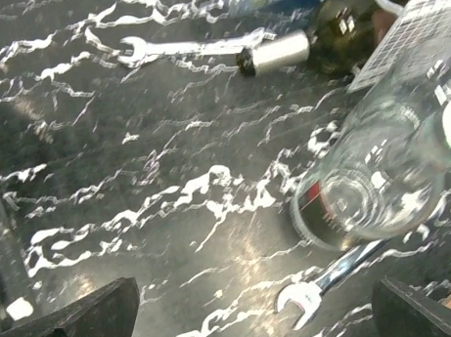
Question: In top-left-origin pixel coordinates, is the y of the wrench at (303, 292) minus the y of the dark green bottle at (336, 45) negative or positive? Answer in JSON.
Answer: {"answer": "positive"}

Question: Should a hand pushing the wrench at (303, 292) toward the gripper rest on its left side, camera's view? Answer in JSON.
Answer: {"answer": "no"}

